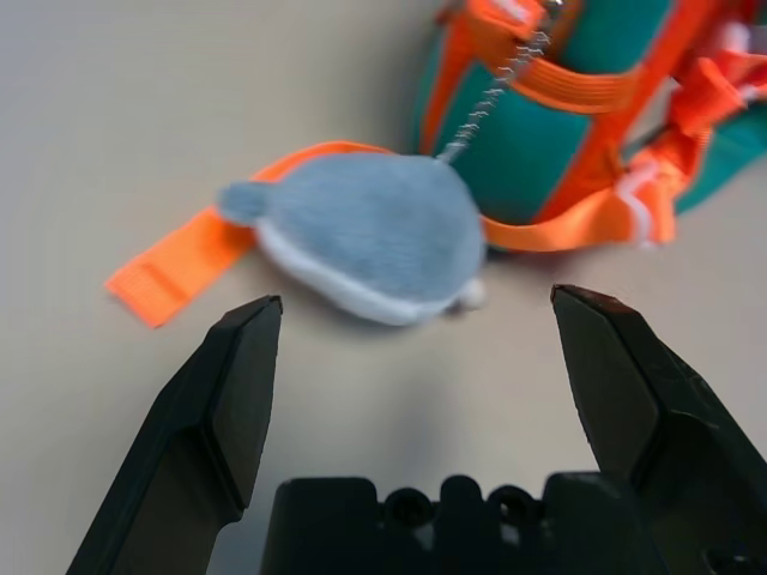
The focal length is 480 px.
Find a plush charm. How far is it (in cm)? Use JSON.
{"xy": [379, 230], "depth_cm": 14.5}
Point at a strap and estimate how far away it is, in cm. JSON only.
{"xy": [161, 280], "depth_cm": 19.0}
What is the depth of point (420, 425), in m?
0.18
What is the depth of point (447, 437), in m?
0.18
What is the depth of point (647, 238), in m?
0.18
